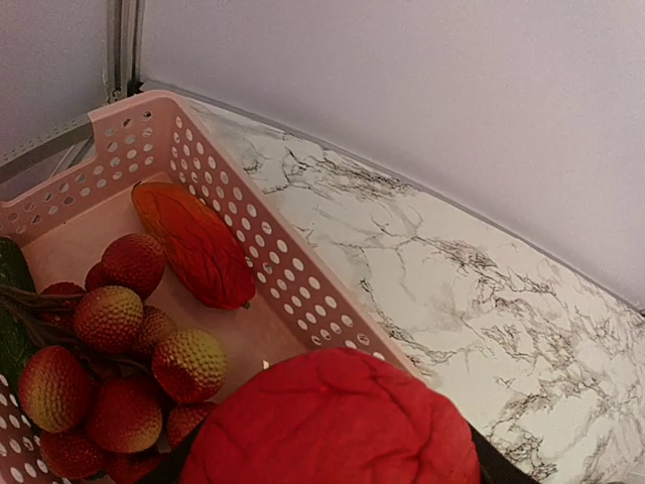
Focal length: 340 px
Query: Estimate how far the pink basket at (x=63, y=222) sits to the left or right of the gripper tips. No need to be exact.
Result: Best guess: 8 in left.
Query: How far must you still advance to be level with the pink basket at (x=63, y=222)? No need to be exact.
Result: I'd say 5 in.
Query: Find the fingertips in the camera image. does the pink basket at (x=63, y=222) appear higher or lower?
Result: The pink basket at (x=63, y=222) is higher in the camera image.
